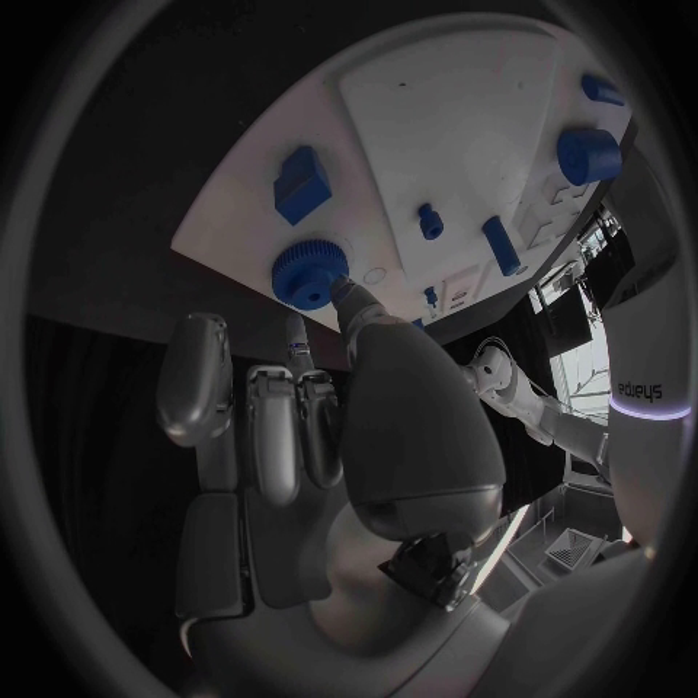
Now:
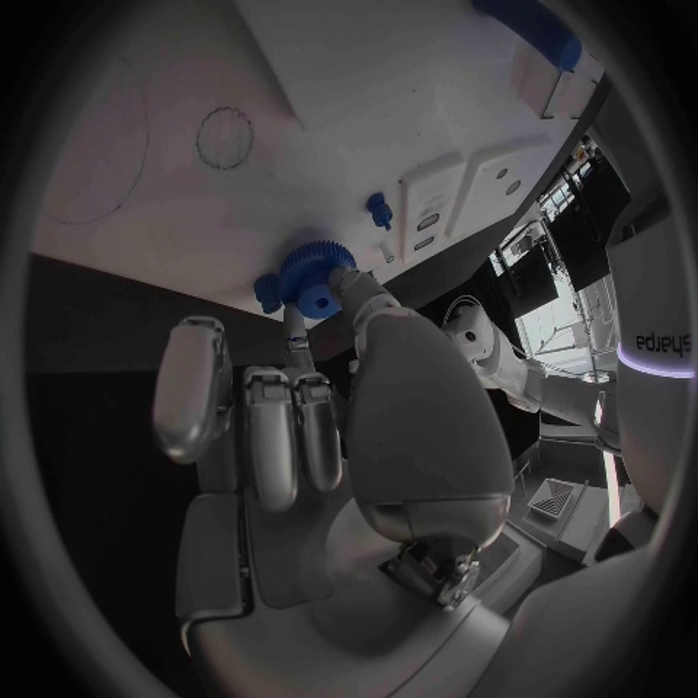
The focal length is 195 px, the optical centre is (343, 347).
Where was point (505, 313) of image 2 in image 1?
[539, 352]
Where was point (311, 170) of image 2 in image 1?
[401, 283]
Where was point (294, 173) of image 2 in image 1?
[394, 284]
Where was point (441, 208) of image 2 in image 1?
[468, 289]
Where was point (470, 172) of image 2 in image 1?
[485, 271]
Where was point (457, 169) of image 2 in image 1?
[476, 273]
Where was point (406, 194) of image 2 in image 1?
[445, 287]
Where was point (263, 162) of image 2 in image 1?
[384, 281]
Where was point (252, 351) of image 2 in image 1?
[329, 359]
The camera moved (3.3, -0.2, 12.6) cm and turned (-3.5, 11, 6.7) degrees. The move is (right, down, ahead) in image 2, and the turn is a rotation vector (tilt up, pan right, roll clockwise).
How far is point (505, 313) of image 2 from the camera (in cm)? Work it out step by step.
In image 1: (539, 352)
Lens distortion: too large to triangulate
Depth ~ 116.1 cm
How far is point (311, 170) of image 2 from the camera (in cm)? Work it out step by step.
In image 1: (401, 283)
Lens distortion: too large to triangulate
Depth ~ 8.5 cm
